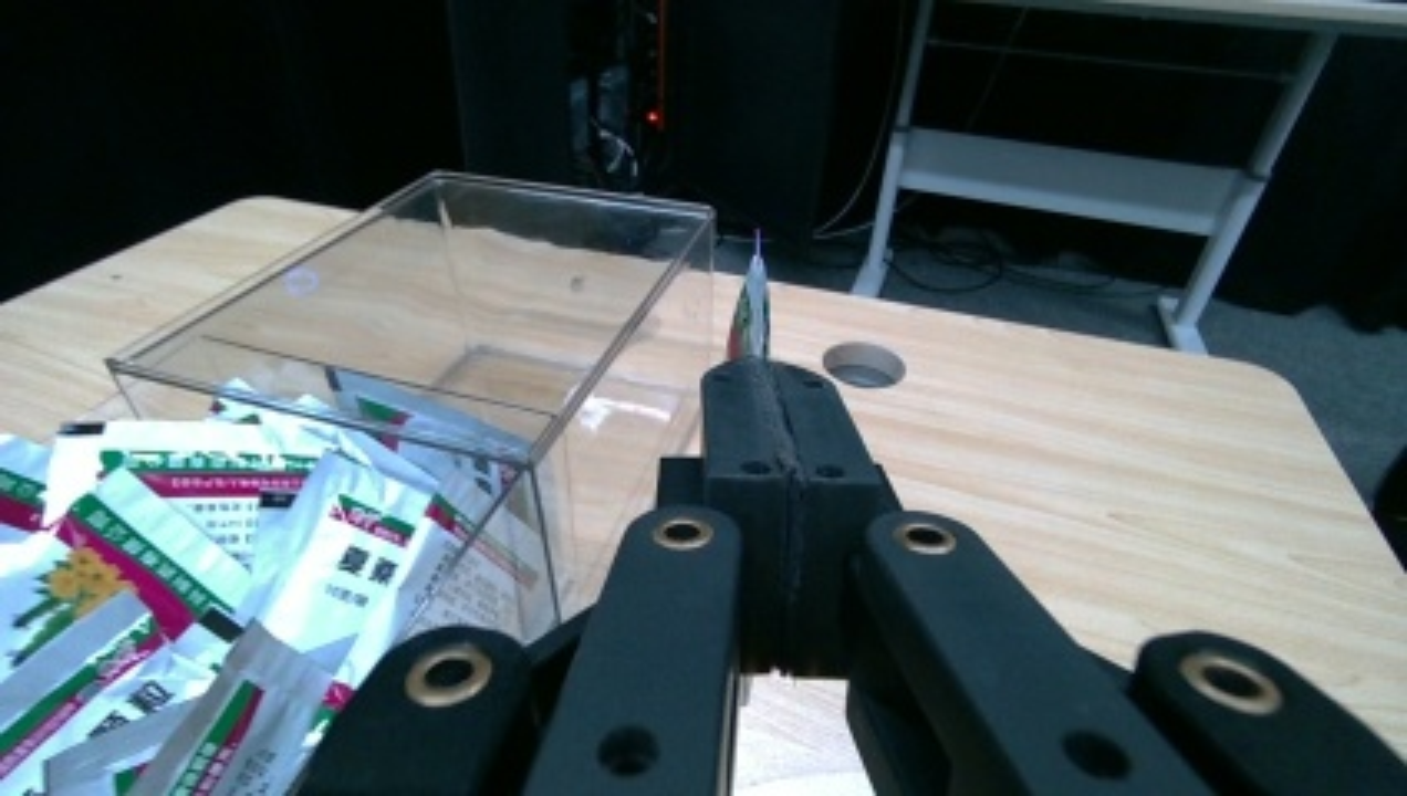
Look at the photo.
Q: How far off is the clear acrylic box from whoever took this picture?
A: Approximately 16.4 inches
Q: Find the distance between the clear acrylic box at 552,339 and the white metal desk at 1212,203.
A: Approximately 67.1 inches
